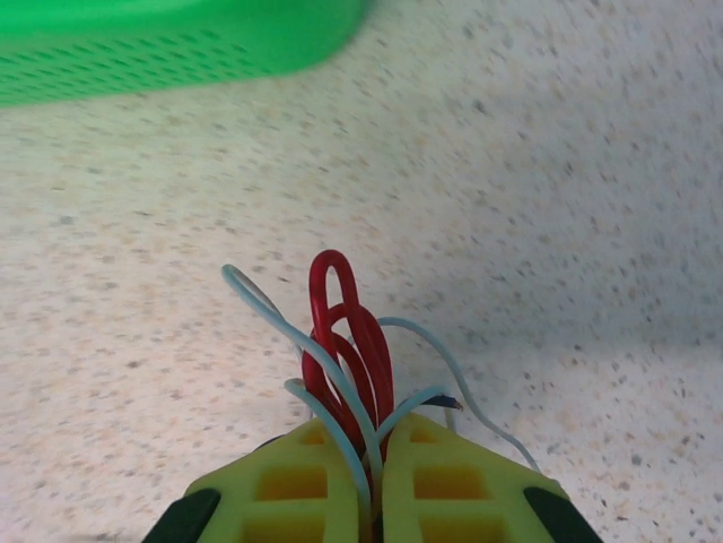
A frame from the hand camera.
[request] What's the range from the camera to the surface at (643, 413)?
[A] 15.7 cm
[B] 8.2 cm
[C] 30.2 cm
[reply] A
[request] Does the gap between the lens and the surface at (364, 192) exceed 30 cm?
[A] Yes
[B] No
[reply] B
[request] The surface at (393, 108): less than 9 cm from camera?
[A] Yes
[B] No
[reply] B
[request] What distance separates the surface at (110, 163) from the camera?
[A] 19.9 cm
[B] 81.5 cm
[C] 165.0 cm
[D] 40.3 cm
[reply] A
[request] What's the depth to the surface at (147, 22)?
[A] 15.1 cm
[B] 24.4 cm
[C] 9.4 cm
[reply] C
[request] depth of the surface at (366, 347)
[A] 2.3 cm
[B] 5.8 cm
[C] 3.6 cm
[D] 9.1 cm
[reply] D
